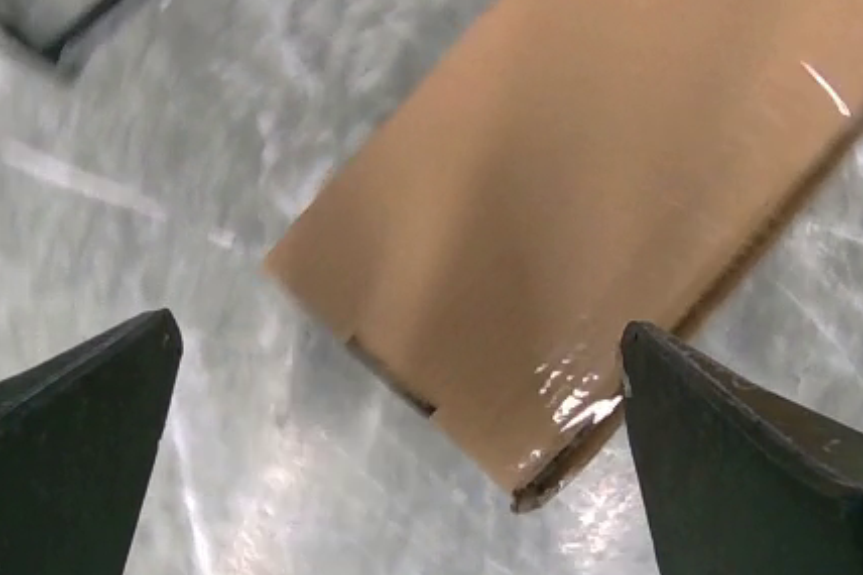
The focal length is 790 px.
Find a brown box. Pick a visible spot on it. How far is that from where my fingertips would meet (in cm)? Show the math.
Where the fingertips would meet: pixel (395, 337), depth ≈ 14.9 cm
Brown box: pixel (620, 132), depth ≈ 21.3 cm
Forward = object depth - fingertip depth = 21.3 - 14.9 = 6.4 cm
Right of the fingertips ≈ 5.8 cm
Down from the fingertips ≈ -4.8 cm
Distance = √(forward² + right² + down²) = √(6.4² + 5.8² + (-4.8)²) = 9.9 cm
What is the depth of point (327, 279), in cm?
21.2
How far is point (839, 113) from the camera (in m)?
0.21
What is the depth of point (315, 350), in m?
0.26
